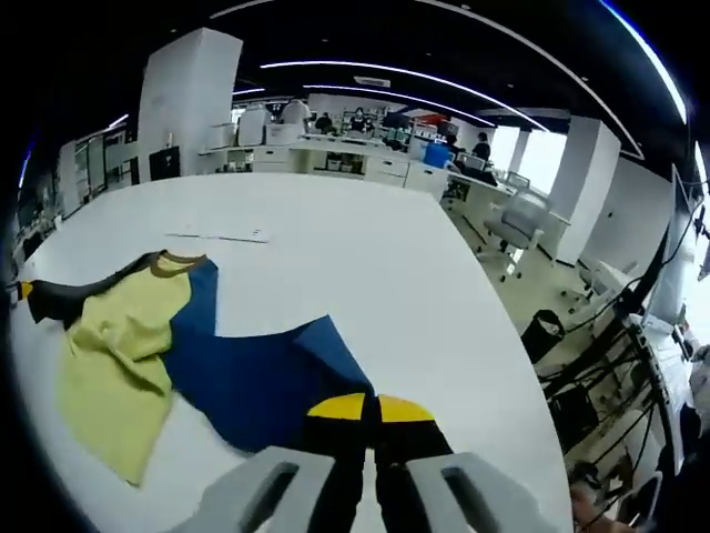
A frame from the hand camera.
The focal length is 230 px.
Comparing how far point (184, 162) and point (486, 142) are from the camera, the nearer is point (184, 162).
A string stretched from point (181, 172) to point (394, 114) would measure 4.7 m.
Along the camera's viewing axis, point (394, 114) is 4.4 m out.
